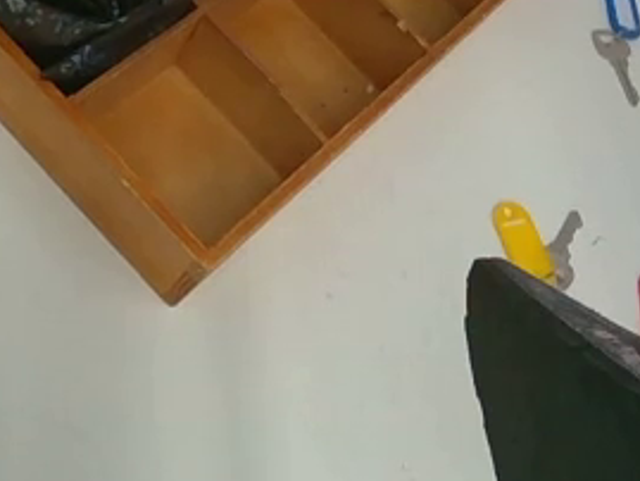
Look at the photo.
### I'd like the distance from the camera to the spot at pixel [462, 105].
51.0 cm.

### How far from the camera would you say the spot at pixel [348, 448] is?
40.8 cm.

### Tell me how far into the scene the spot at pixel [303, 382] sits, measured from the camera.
41.1 cm.

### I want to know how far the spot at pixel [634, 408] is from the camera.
9.5 cm.

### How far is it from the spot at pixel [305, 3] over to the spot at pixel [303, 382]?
19.5 cm.

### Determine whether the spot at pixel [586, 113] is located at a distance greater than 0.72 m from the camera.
No.

